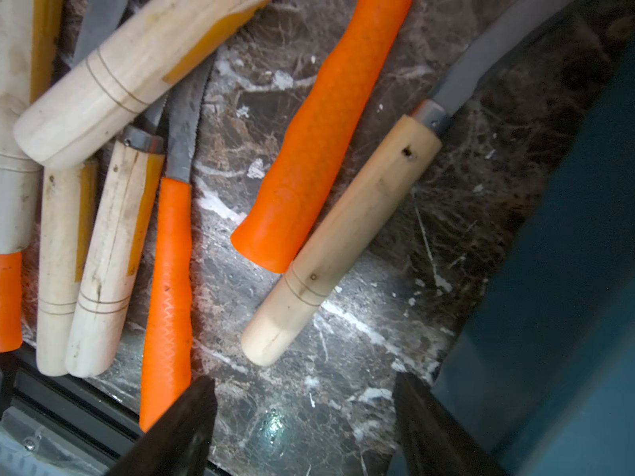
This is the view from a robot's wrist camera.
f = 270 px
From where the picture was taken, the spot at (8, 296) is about 0.156 m away.
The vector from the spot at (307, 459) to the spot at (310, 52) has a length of 0.223 m.
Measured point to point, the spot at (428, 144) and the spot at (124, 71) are 0.119 m apart.
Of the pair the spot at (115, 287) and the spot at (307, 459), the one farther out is the spot at (307, 459).
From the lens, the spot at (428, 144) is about 0.105 m away.
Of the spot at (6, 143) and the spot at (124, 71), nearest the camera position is the spot at (124, 71).
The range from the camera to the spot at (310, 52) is 0.118 m.
